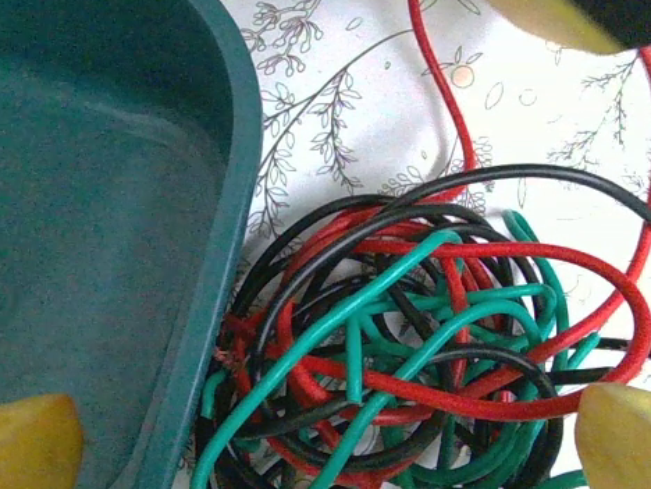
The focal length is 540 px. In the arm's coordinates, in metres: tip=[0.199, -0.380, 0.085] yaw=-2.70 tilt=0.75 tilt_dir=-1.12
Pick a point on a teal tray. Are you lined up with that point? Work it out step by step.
Teal tray: at (63, 92)
Spot straight below the gripper: (327, 412)
Offset right in the image ≈ -0.087 m
Offset up in the image ≈ 0.099 m
Image right, in the arm's axes = (cos(yaw), sin(yaw)) = (cos(-2.70), sin(-2.70)) = (-0.904, -0.427)
Image up, in the arm's axes = (-sin(yaw), cos(yaw)) = (0.427, -0.904)
Move = offset right × image right + offset up × image up = -0.087 × (-0.904, -0.427) + 0.099 × (0.427, -0.904) = (0.121, -0.052) m
Goal = tip + move = (0.199, -0.380) + (0.121, -0.052) = (0.320, -0.432) m
Distance to move = √(0.121² + (-0.052)²) = 0.132 m
Lined up (within 0.02 m)? 0.132 ≥ 0.02, so no
